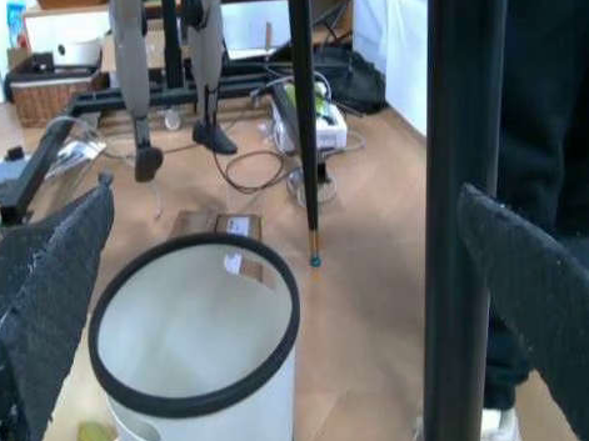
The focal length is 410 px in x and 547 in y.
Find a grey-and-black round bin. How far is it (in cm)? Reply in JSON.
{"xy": [196, 351], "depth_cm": 57.9}
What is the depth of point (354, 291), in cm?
110.4
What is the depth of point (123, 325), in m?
0.489
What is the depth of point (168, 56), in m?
1.860
